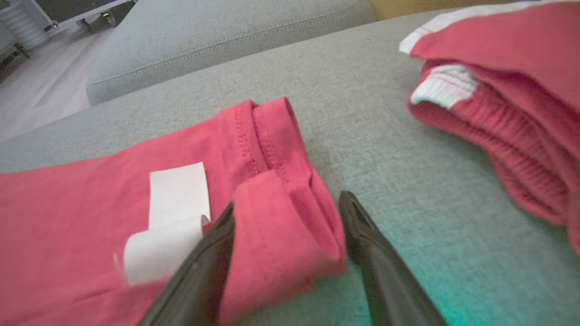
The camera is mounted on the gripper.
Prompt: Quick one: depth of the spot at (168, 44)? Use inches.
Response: It's roughly 14.3 inches from the lens.

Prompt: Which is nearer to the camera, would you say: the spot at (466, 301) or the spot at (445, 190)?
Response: The spot at (466, 301).

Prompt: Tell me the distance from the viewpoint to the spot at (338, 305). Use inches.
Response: I'd estimate 3.1 inches.

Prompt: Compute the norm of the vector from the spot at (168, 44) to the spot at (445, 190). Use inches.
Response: Around 17.5 inches, point to point.

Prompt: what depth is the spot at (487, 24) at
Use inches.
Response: The depth is 4.2 inches.

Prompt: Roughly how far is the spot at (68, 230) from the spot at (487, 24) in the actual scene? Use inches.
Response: Somewhere around 9.1 inches.

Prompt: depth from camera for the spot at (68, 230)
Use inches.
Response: Maybe 4.1 inches.

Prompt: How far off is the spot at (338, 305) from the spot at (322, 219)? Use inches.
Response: Looks like 1.2 inches.

